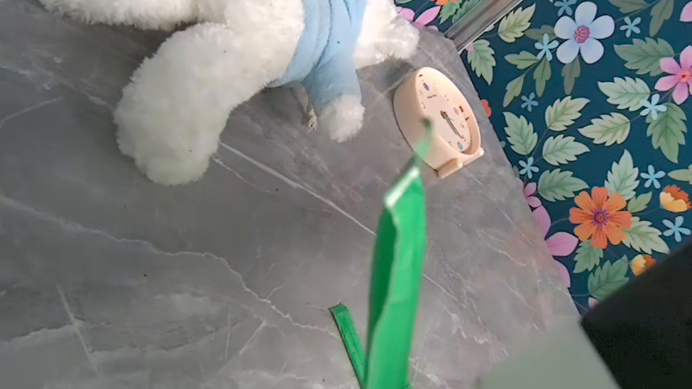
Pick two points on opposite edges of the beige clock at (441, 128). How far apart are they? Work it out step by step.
True span ≈ 12.0 cm
Endpoints: (407, 78), (466, 164)
Span in the image = sqrt((466 - 407)^2 + (164 - 78)^2) = 104 px
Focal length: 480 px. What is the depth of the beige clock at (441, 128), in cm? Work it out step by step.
Distance from the camera = focal length * true span / span in the image = 480 * 12.0 / 104 = 55.4 cm
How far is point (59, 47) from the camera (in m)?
0.320
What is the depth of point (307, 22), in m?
0.362
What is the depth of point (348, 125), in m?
0.396
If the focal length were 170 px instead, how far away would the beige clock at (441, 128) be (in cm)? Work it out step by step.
Distance from the camera = focal length * true span / span in the image = 170 * 12.0 / 104 = 19.6 cm
